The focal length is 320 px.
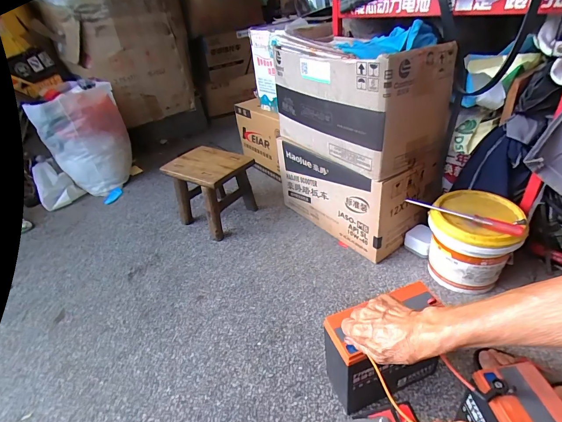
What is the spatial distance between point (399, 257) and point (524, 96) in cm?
43.8

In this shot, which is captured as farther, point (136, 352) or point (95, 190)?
point (95, 190)

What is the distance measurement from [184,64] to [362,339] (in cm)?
161.7

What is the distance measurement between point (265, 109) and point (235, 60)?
1.06m

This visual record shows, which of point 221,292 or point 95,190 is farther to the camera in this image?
point 95,190

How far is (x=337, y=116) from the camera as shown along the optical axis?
0.71 m

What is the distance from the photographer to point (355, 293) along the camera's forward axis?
74.5cm

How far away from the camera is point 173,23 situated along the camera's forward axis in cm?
154.8

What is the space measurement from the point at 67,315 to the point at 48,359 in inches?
4.76

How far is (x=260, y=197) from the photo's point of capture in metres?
1.16

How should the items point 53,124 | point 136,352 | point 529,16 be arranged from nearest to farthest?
point 529,16 < point 136,352 < point 53,124

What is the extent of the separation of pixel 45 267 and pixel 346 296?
906 mm

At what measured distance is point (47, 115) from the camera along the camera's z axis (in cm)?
120.8

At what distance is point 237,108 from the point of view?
1.30m

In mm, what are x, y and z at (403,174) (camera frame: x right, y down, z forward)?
(279, -82, 716)

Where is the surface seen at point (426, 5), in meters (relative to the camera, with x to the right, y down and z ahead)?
(0.325, -0.458, 0.706)

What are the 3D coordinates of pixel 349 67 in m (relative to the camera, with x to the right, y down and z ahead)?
(0.135, -0.282, 0.625)

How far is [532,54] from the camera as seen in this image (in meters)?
0.70

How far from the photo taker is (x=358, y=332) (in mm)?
398

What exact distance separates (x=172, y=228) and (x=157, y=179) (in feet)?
1.39

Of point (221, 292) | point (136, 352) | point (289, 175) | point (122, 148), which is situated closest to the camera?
point (136, 352)

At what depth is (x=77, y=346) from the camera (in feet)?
2.36

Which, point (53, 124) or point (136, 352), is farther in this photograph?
point (53, 124)
